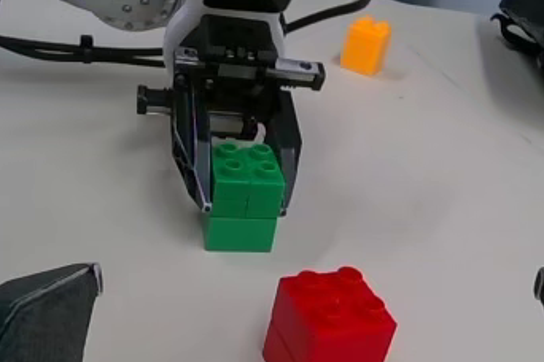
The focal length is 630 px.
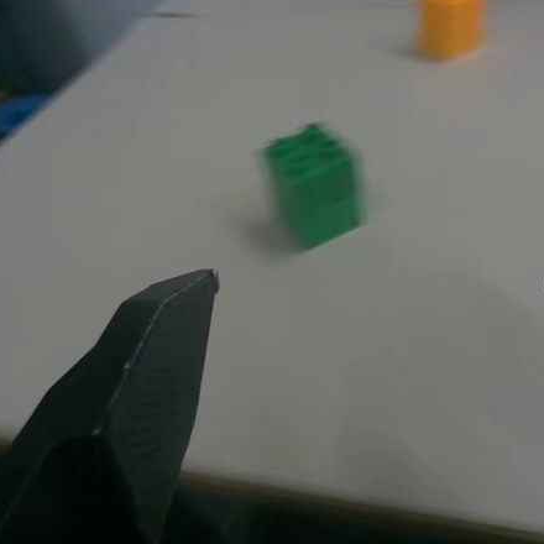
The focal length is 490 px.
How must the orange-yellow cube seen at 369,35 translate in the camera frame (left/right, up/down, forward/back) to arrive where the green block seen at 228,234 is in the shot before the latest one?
Left: 10.2 cm, down: 17.8 cm and back: 26.2 cm.
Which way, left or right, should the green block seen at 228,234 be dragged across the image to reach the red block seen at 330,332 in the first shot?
Right.
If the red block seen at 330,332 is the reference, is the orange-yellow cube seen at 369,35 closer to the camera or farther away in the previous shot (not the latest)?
Farther.
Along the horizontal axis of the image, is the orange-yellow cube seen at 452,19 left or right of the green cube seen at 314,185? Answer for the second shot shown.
Right.
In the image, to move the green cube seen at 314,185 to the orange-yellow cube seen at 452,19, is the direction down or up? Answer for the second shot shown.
Up.
